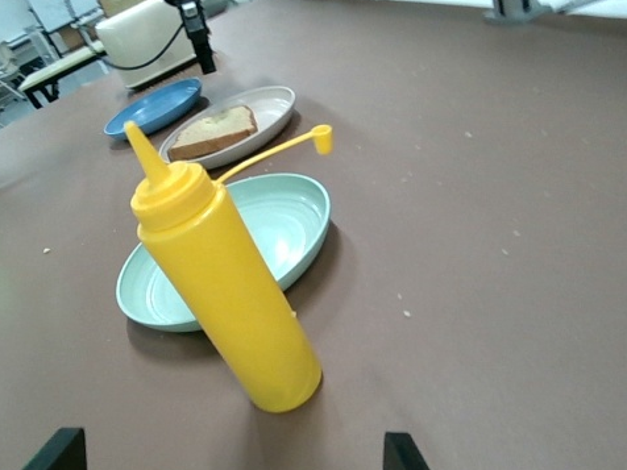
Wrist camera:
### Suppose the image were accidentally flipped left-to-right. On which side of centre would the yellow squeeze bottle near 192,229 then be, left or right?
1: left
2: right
2

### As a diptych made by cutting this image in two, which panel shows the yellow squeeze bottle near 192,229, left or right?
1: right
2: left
2

